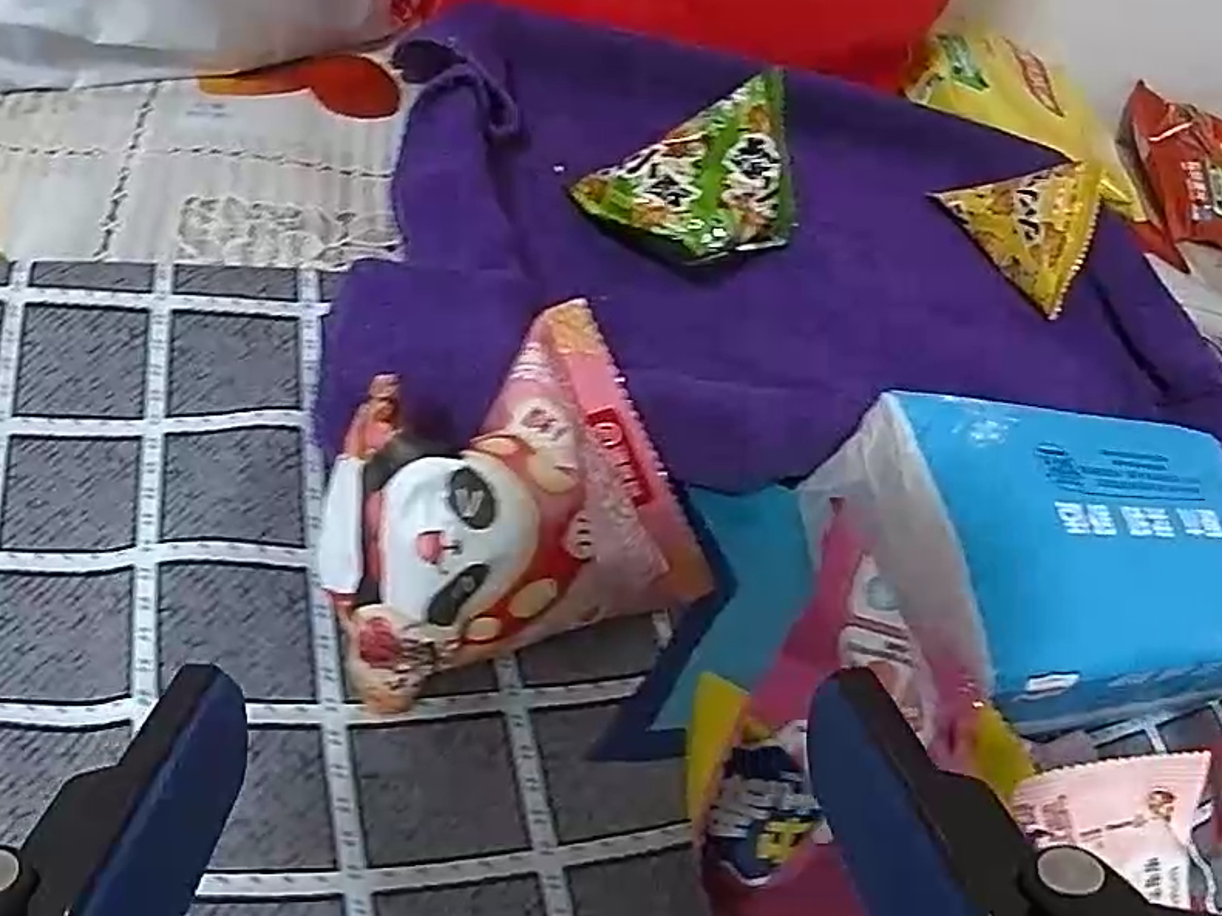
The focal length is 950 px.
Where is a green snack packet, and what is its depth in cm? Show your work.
Position in the image: (702, 193)
Edges: (674, 130), (745, 253)
Span in the image = sqrt((745 - 674)^2 + (253 - 130)^2) = 142 px
Actual span ≈ 4.7 cm
Depth = focal length * actual span / span in the image = 950 * 4.7 / 142 = 31.4 cm
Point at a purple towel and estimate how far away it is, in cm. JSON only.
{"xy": [762, 360], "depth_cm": 30.5}
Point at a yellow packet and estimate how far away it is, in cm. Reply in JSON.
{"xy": [977, 74], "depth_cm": 43.2}
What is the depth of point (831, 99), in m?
0.397
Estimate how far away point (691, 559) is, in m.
0.233
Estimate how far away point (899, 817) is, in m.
0.081
